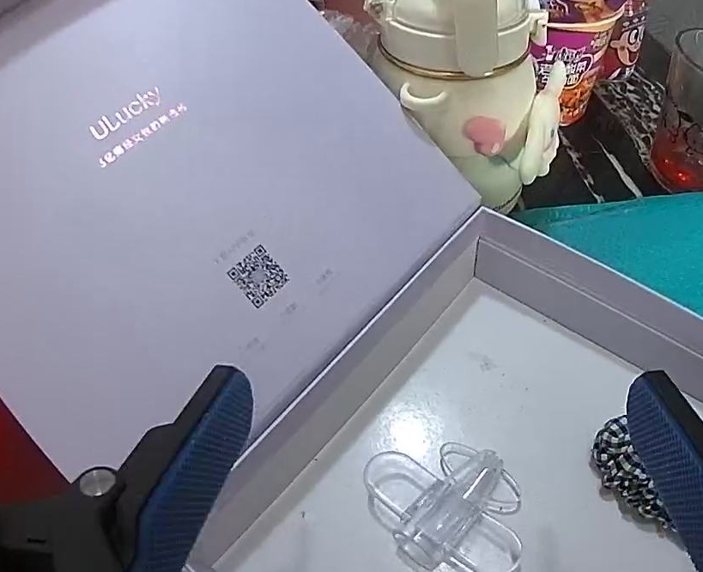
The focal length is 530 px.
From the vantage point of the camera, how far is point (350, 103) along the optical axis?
9.23 inches

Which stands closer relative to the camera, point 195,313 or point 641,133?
point 195,313

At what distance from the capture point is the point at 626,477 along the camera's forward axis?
19.9cm

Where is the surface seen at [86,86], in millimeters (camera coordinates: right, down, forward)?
(-117, -80, 194)

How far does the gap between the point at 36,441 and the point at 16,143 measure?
11.5cm

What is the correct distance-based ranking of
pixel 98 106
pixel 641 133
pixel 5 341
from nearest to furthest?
pixel 5 341, pixel 98 106, pixel 641 133

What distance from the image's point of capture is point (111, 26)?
201mm

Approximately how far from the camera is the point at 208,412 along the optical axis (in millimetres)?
99

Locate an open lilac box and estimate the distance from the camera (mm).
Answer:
(597, 291), 234 mm

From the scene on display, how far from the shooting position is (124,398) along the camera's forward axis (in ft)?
0.590

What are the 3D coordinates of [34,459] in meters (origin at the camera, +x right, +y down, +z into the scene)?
(-0.140, 0.078, 0.191)

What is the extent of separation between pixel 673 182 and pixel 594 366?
16.9cm

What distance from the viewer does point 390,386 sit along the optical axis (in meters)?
0.260

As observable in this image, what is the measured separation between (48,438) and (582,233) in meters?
0.298

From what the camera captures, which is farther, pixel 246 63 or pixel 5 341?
pixel 246 63

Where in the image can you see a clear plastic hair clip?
(442, 509)

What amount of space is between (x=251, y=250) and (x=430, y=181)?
0.091 metres

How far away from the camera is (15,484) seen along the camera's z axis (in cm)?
18.5

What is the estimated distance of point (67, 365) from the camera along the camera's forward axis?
0.572 feet
